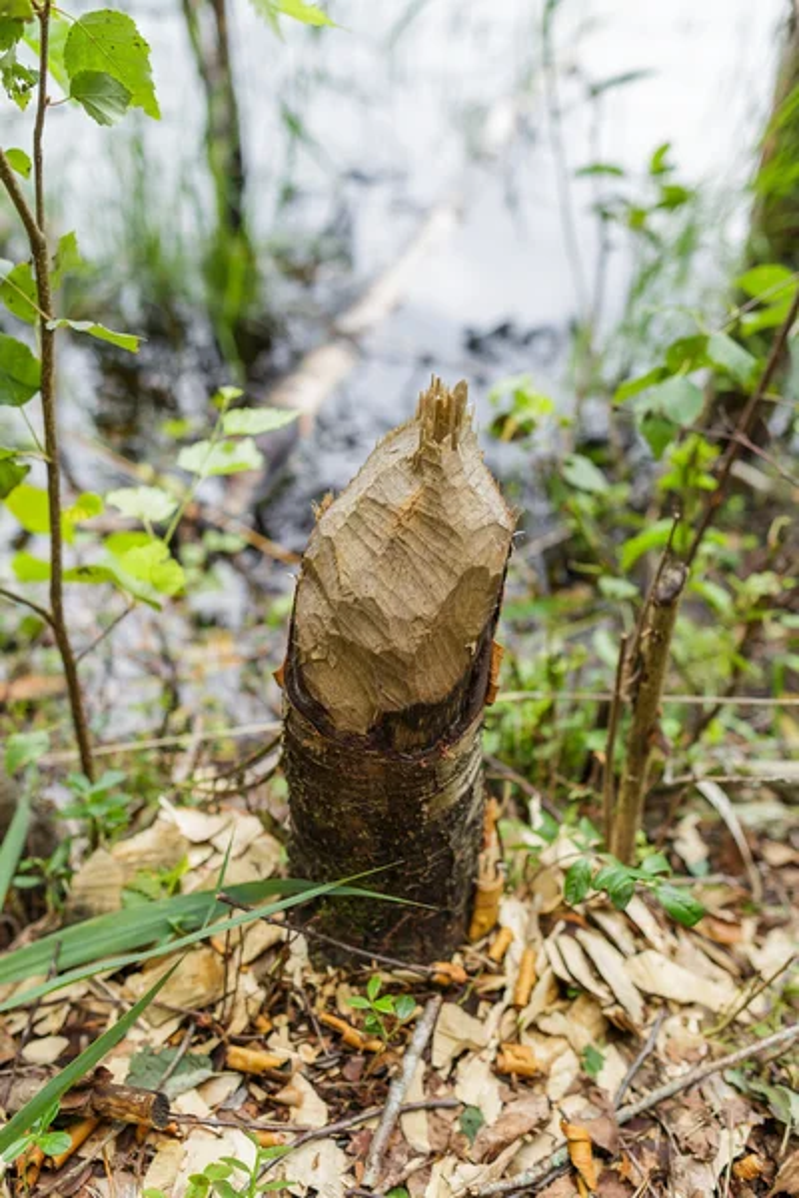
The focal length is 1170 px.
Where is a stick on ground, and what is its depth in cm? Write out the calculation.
Position in the image: (400, 1091)
Opposite edges: (364, 1187), (436, 995)
Apparent span = √((436 - 364)² + (1187 - 995)²) = 205 px
Actual span ≈ 13.3 cm
Distance from the camera = focal length · actual span / apparent span = 1170 · 13.3 / 205 = 75.9 cm
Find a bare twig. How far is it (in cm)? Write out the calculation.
Position in the image: (646, 707)
Opposite edges: (622, 859), (674, 560)
Apparent span = √((674 - 622)² + (859 - 560)²) = 303 px
Actual span ≈ 23.0 cm
Distance from the camera = focal length · actual span / apparent span = 1170 · 23.0 / 303 = 88.8 cm
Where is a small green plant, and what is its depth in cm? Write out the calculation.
Position in the image: (628, 883)
Opposite edges: (566, 873), (702, 905)
Apparent span = √((702 - 566)² + (905 - 873)²) = 140 px
Actual span ≈ 9.0 cm
Distance from the camera = focal length · actual span / apparent span = 1170 · 9.0 / 140 = 75.2 cm
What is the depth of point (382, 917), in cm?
78.1
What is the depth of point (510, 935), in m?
0.857
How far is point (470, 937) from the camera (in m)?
0.851
